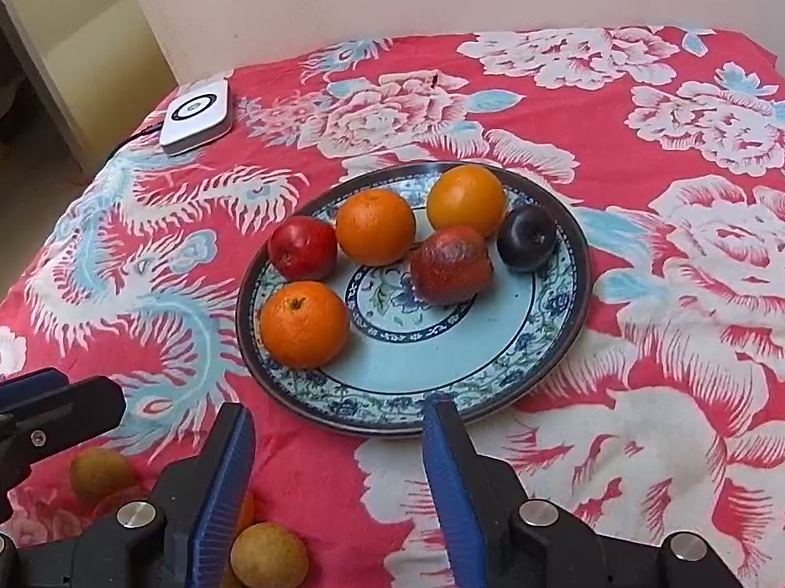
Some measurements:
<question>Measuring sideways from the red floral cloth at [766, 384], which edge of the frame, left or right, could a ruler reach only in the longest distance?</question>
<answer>Left.</answer>
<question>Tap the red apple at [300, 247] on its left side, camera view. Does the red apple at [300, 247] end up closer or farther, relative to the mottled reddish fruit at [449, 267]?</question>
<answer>Closer.</answer>
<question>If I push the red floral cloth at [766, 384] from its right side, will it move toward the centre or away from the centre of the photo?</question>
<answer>Toward the centre.</answer>
